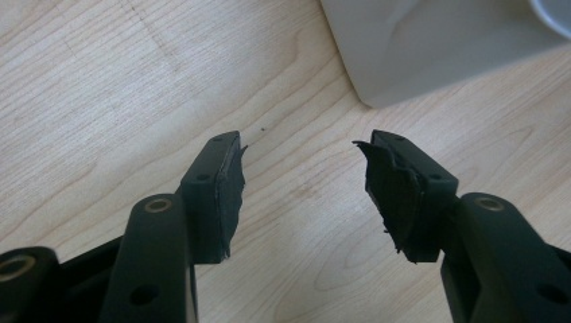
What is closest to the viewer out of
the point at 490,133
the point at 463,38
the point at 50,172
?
the point at 463,38

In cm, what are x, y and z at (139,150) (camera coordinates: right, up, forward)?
(-8.3, 0.7, 16.5)

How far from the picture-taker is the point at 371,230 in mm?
179

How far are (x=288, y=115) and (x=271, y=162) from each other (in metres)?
0.030

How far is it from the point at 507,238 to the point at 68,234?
0.639 feet

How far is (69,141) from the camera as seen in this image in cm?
16.1

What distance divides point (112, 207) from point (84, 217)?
16 millimetres

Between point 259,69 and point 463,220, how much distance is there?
138mm

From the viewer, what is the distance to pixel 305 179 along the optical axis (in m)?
0.175

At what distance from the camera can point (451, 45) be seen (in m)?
0.091

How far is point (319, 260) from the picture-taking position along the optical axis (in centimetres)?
17.5

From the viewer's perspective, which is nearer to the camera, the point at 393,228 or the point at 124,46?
the point at 393,228

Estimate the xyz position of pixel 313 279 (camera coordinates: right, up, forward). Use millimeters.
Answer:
(16, -70, 175)

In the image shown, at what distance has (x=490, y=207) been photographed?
0.229 feet

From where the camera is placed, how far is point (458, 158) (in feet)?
0.614

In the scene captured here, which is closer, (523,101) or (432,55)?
(432,55)

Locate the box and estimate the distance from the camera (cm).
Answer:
(416,46), 10.6 cm

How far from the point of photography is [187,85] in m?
0.169
